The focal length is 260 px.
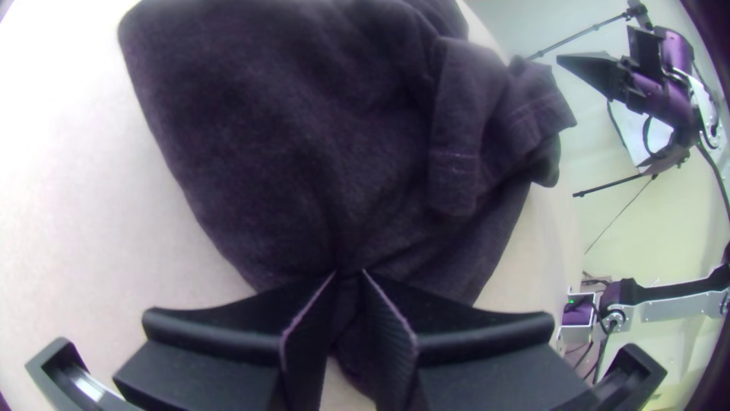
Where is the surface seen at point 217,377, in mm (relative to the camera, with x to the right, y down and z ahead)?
(-22, 28, 34)

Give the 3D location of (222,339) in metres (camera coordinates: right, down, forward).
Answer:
(-0.021, 0.022, 0.037)

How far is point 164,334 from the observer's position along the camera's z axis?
0.04 m

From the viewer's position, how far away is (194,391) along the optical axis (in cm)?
3.0

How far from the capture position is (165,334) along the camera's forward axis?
0.04m

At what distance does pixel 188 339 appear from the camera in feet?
0.12

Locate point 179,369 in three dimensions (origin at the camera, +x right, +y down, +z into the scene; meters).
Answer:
(-0.030, 0.028, 0.033)

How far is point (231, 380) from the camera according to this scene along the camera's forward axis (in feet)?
0.11

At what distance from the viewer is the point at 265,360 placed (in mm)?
37

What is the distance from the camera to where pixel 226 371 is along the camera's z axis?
3.6 cm

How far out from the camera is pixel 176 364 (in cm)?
3.4

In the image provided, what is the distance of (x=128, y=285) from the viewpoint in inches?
3.17
